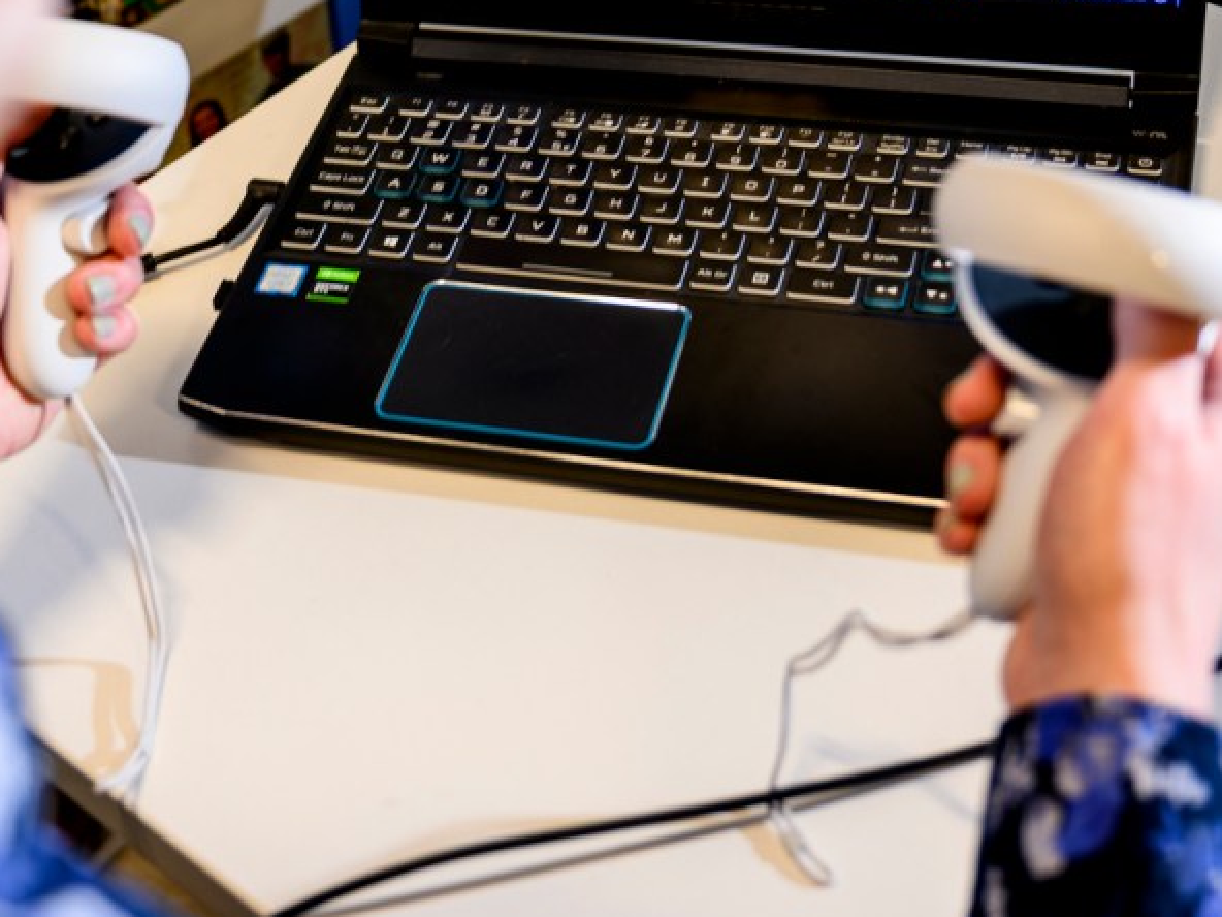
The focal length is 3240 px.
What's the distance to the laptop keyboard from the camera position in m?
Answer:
It's 1.172 meters away.
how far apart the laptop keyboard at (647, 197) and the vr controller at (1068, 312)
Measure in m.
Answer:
Somewhere around 0.244 meters.
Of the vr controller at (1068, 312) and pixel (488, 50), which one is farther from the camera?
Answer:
Pixel (488, 50), it's more distant.
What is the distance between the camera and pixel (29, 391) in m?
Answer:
About 1.102 meters.
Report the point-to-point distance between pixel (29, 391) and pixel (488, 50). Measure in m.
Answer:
approx 0.264 meters
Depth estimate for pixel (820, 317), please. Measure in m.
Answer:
That's 1.111 meters.
